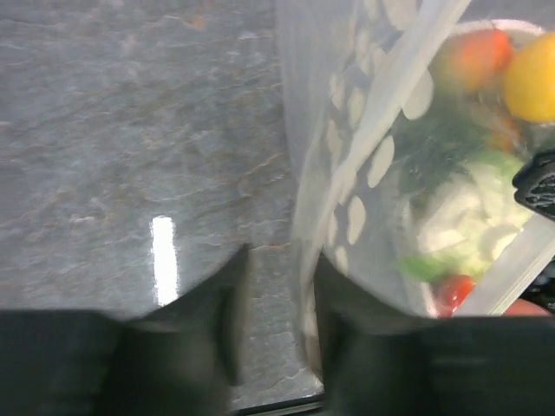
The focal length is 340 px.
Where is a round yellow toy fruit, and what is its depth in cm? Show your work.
Location: (529, 80)
Edge pixels: (528, 43), (528, 121)
Apparent span = 121 - 43 = 78 px
Actual span ≈ 6.8 cm
Depth = focal length * actual span / apparent span = 340 * 6.8 / 78 = 29.6 cm
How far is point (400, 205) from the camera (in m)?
0.336
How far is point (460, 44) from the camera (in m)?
0.329
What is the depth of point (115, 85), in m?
0.356
